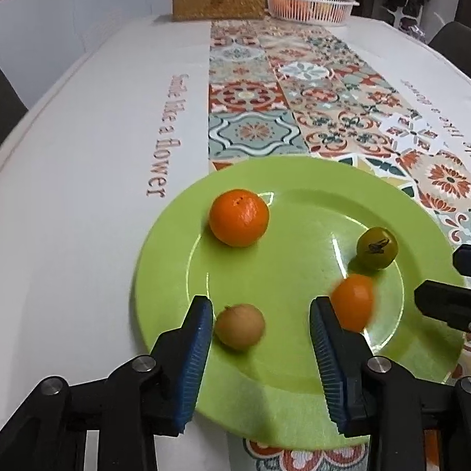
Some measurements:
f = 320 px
the brown round fruit at (240,326), width
Measure in centimeters. Just the number.
2.7
Say which is nearer to the lens: the woven box or the small orange fruit at (240,214).
small orange fruit
Would you mind estimating how wide the small orange fruit at (240,214) is? Measure in centimeters. Just the number.
3.9
